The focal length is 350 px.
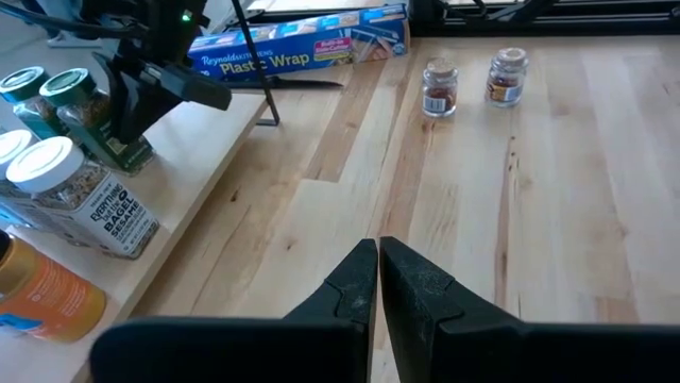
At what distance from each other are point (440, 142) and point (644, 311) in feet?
0.77

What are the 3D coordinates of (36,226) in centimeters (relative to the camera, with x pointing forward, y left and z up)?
(32.4, 29.1, -3.0)

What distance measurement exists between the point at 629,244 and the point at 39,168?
0.45m

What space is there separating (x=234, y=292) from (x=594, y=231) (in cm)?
32.6

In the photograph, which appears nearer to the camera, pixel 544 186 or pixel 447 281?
pixel 447 281

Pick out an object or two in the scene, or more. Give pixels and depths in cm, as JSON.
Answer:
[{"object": "orange jar", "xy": [43, 298], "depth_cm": 22.9}]

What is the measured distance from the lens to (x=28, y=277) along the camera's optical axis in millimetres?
219

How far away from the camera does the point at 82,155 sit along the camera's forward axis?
25.0 centimetres

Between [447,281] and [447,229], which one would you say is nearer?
[447,281]

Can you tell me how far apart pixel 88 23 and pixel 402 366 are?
32.4 centimetres

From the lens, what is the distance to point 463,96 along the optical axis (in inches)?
17.51

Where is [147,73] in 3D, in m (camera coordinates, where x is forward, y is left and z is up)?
(0.302, 0.173, 0.106)

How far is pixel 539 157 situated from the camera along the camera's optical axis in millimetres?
360

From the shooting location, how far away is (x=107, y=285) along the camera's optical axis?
290mm

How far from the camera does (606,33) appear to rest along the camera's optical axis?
18.74 inches

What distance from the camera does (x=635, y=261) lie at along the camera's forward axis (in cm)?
27.6

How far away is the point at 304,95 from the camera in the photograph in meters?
0.51
